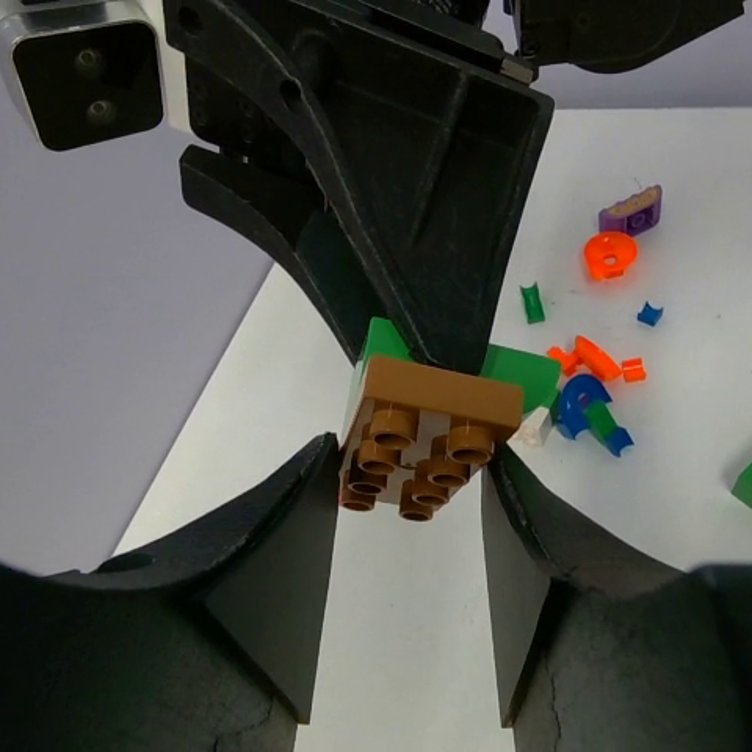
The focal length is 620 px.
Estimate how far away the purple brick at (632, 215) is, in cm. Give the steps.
Real size ≈ 5.8 cm
Endpoints: (601, 231), (660, 203)
Size in pixels = √((660 − 601)² + (231 − 203)²) = 65 px
Distance = focal length × real size ÷ size in pixels = 620 × 5.8 ÷ 65 = 55.3 cm
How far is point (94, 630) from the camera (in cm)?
4.7
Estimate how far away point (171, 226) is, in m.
0.536
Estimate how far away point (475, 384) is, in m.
0.122
